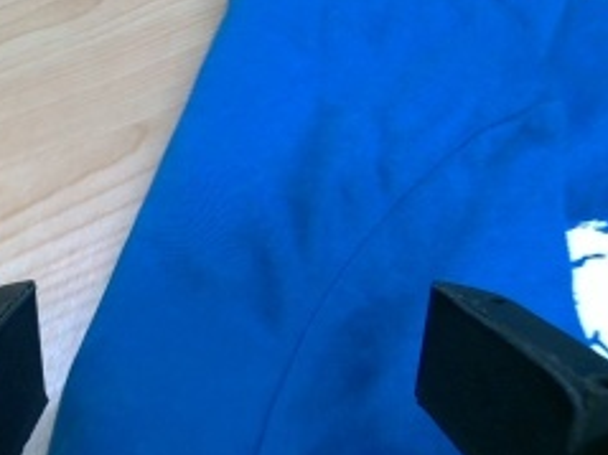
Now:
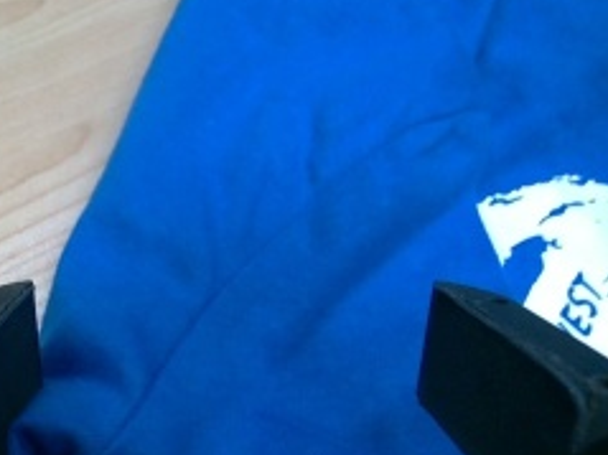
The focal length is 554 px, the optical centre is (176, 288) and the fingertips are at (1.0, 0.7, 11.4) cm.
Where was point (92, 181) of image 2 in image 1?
[147, 182]
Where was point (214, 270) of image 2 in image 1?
[274, 281]
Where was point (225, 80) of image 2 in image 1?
[282, 85]
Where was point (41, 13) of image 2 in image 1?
[99, 11]
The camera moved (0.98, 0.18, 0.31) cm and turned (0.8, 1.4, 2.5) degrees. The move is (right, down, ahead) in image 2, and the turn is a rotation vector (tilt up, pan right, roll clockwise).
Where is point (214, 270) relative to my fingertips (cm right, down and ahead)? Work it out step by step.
In image 1: (274, 281)
Lens distortion: small
Corrected for the turn = (274, 281) rotated by (-0.8, -1.4, -2.5) degrees = (260, 285)
Shift in x = 260 - 214 = 46 px
Pixels from centre = 260 - 176 = 84 px
Depth = (focal length * move right - pixels from centre * move ahead) / shift = (554 * 0.98 - 84 * 0.31) / 46 = (542.92 - 26.04) / 46 = 516.88 / 46 = 11.2 cm
Right of the camera = (x - centre x) * depth / focal length = (214 - 176) * 11.2 / 554 = 0.8 cm
Down from the camera = (y - centre y) * depth / focal length = (270 - 288) * 11.2 / 554 = -0.4 cm
From the fingertips = (right, down, depth) - fingertips = (0.8, -0.4, 11.2) - (1.0, 0.7, 11.4) = (-0.2, -1.1, -0.2) cm
Is that point where the fingertips would close? maybe
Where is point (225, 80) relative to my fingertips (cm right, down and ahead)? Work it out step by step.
In image 1: (282, 85)
Lens distortion: small
Corrected for the turn = (282, 85) rotated by (-0.8, -1.4, -2.5) degrees = (259, 90)
Shift in x = 259 - 225 = 34 px
Pixels from centre = 259 - 176 = 83 px
Depth = (focal length * move right - pixels from centre * move ahead) / shift = (554 * 0.98 - 83 * 0.31) / 34 = (542.92 - 25.73) / 34 = 517.19 / 34 = 15.2 cm
Right of the camera = (x - centre x) * depth / focal length = (225 - 176) * 15.2 / 554 = 1.3 cm
Down from the camera = (y - centre y) * depth / focal length = (80 - 288) * 15.2 / 554 = -5.7 cm
From the fingertips = (right, down, depth) - fingertips = (1.3, -5.7, 15.2) - (1.0, 0.7, 11.4) = (0.3, -6.4, 3.8) cm
Is that point where the fingertips would close? no
